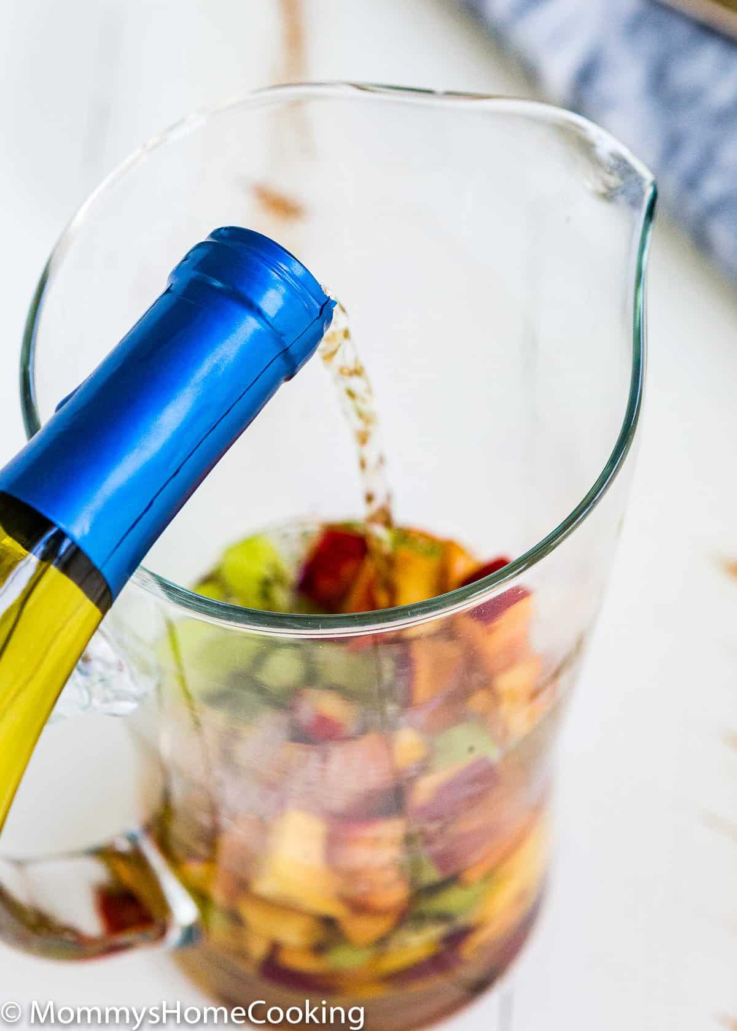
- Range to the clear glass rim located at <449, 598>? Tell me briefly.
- It's about 34.3 centimetres away.
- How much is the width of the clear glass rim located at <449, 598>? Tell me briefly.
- Approximately 12.3 centimetres.
